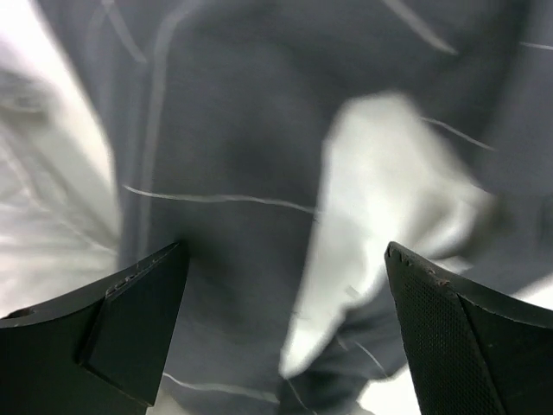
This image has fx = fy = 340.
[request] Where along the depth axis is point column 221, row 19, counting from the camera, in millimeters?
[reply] Roughly 136 mm
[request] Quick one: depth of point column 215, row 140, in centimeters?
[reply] Roughly 14.1 cm
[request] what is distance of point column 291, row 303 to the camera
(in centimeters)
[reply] Roughly 16.7 cm
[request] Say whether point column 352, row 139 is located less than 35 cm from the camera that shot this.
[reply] Yes
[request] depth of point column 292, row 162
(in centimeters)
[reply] Roughly 15.0 cm
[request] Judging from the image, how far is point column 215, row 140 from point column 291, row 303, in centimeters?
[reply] Roughly 8.6 cm
